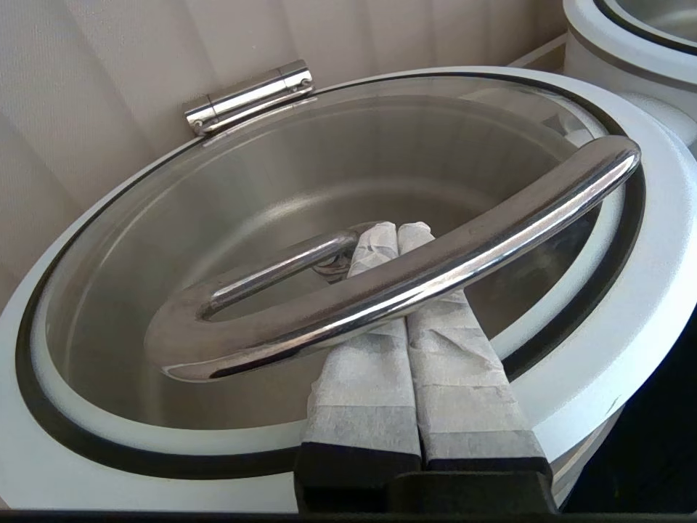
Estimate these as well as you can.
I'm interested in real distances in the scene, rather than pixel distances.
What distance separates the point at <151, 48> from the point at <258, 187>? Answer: 5.4 in
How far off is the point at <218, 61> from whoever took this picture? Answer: 16.0 in
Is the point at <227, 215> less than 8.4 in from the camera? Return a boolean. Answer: False
